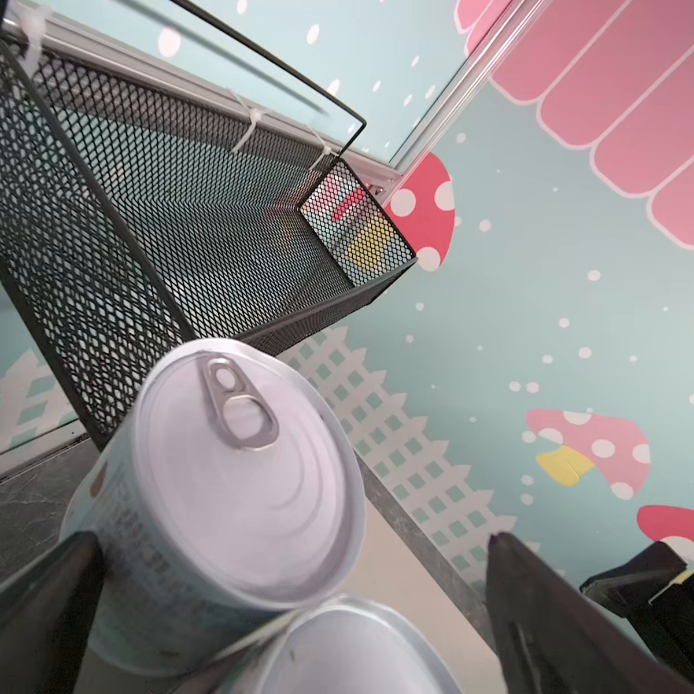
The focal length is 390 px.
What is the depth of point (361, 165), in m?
0.541
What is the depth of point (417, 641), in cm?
10.6
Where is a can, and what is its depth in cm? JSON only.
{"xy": [218, 499], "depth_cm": 9.1}
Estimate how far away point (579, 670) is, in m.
0.061
